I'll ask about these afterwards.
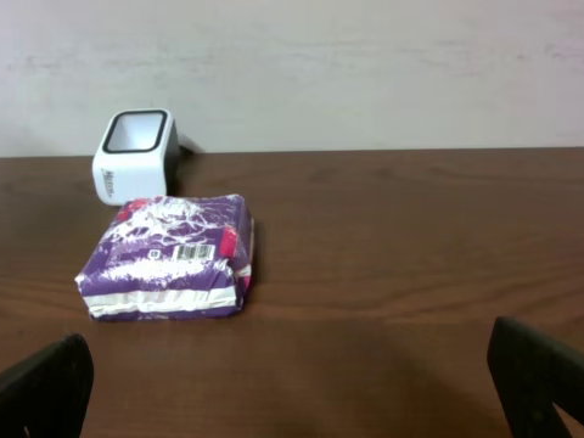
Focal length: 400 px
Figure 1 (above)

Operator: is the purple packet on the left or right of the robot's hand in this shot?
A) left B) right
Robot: A) left
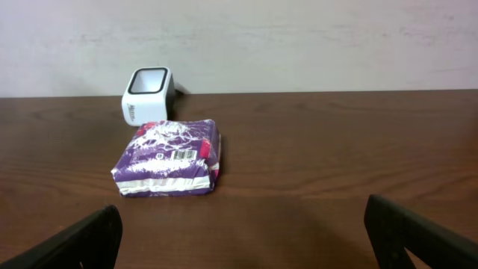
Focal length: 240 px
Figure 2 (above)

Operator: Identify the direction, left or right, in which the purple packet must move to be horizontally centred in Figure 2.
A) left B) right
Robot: B) right
